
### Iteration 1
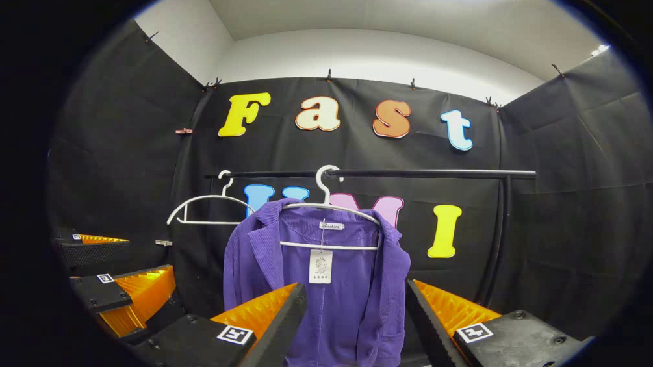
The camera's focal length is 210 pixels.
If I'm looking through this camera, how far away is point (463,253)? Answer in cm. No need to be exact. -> 82 cm
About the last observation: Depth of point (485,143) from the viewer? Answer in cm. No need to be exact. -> 95 cm
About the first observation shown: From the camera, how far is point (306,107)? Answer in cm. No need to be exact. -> 107 cm

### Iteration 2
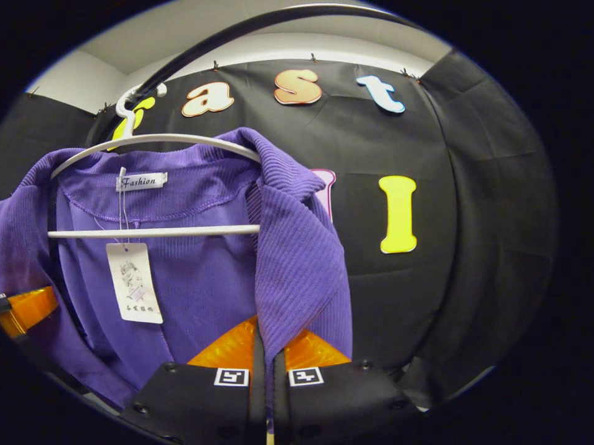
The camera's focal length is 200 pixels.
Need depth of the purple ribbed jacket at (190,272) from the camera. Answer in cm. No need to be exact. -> 15 cm
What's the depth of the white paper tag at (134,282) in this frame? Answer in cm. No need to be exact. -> 13 cm

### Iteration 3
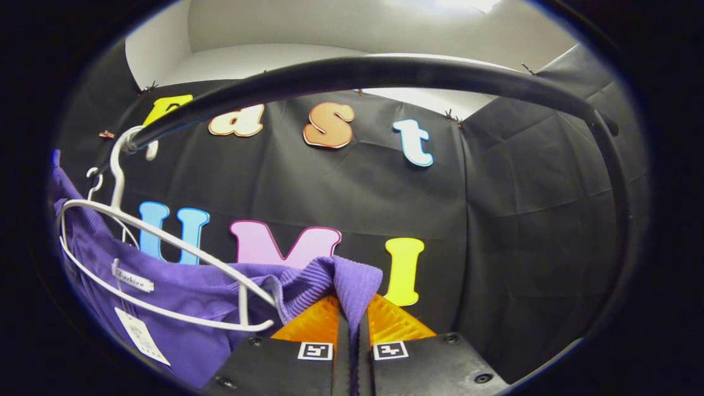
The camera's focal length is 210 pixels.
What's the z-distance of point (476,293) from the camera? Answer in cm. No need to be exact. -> 64 cm
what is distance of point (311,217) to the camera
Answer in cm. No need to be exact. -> 64 cm
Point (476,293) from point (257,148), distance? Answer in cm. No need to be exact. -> 110 cm

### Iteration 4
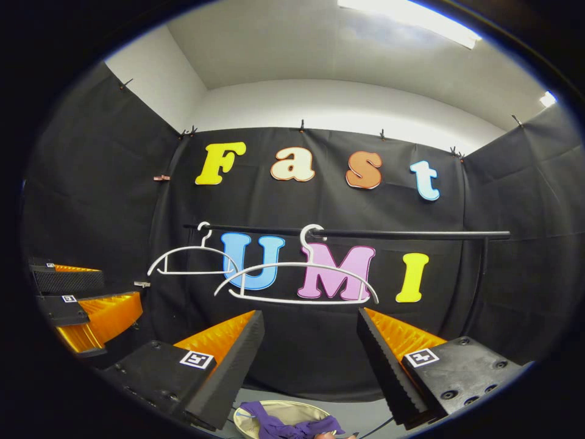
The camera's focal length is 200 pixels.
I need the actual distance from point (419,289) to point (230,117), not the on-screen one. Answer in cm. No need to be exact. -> 179 cm
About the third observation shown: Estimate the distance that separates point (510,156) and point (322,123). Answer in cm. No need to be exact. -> 88 cm
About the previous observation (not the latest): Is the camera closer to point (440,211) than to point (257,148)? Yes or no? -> No
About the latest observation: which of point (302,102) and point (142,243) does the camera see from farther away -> Point (302,102)
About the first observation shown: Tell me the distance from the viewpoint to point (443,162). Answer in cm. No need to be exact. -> 95 cm
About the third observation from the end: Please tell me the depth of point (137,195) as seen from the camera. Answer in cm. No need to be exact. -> 13 cm
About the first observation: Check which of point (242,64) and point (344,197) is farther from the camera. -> Point (242,64)
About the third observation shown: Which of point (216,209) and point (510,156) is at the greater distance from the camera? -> Point (510,156)
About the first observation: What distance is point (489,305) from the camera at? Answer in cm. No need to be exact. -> 65 cm
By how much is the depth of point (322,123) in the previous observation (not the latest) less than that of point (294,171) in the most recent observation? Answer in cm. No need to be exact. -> 24 cm
